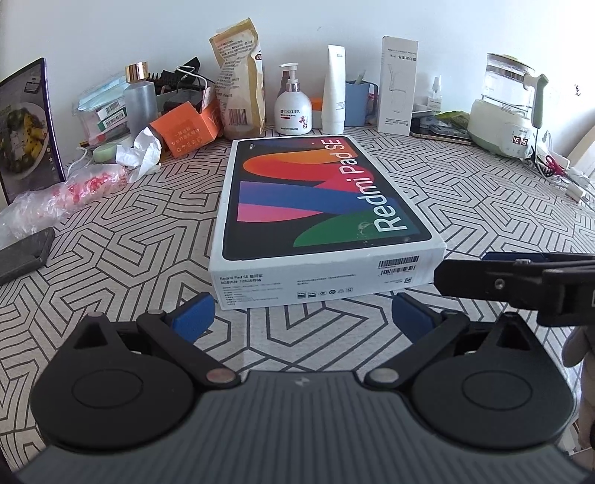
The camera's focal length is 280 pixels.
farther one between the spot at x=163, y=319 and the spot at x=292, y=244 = spot at x=292, y=244
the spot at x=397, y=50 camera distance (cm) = 44.7
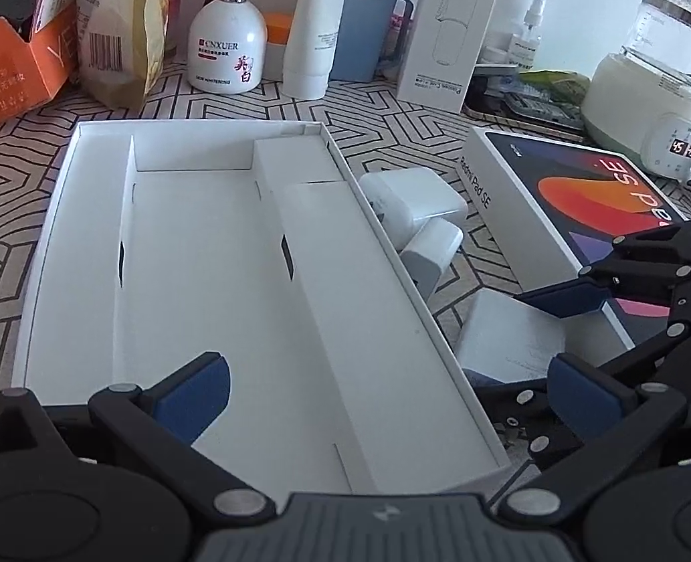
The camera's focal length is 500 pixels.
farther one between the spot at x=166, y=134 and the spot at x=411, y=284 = spot at x=166, y=134
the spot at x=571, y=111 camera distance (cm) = 54.9
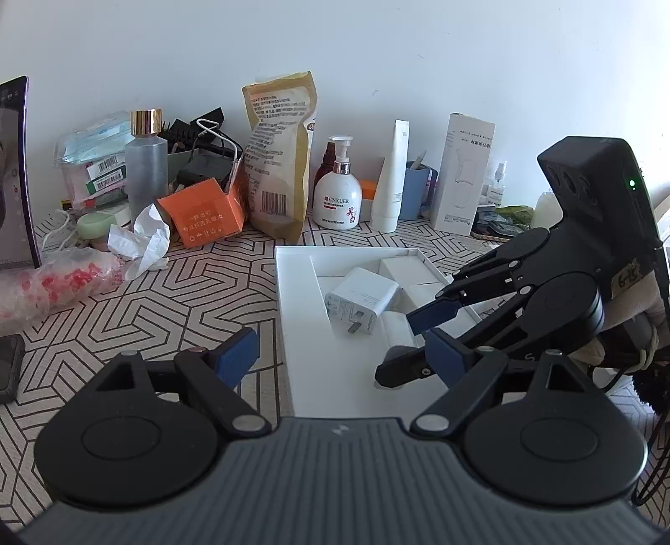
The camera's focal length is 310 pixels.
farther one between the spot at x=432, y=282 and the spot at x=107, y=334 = spot at x=432, y=282
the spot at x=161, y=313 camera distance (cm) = 26.4
